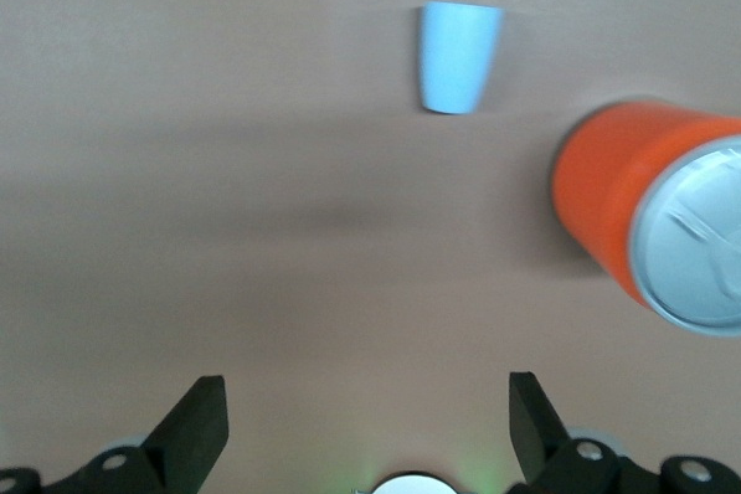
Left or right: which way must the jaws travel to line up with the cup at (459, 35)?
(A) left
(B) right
(B) right
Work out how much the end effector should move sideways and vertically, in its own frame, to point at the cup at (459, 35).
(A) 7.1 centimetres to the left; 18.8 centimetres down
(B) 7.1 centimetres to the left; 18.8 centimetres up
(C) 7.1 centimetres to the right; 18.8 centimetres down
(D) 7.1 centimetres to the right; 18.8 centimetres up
(D) 7.1 centimetres to the right; 18.8 centimetres up
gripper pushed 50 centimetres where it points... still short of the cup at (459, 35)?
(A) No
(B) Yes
(A) No
